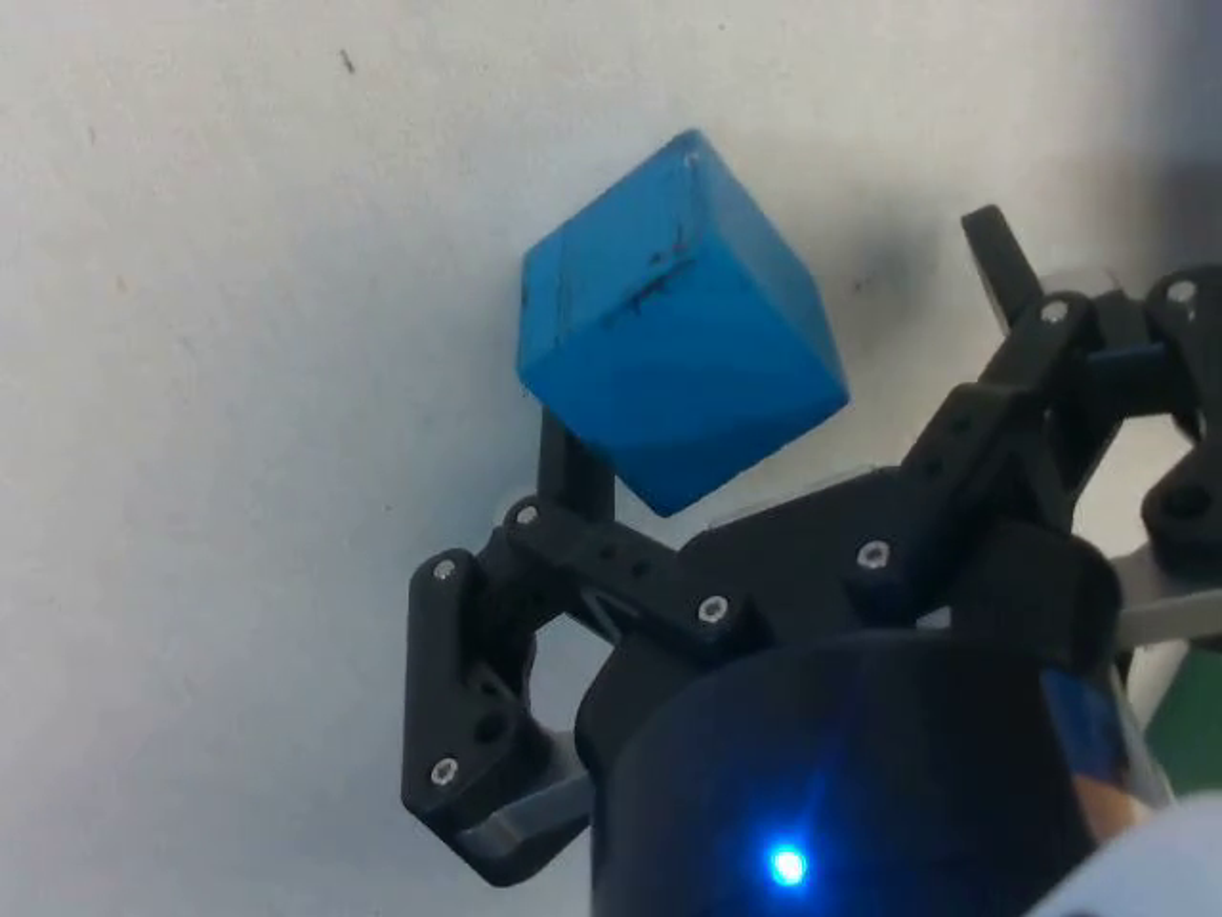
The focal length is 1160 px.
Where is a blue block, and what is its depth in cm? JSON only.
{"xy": [676, 342], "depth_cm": 22.2}
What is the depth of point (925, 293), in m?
0.273
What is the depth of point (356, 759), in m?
0.379
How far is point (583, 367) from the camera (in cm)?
22.6
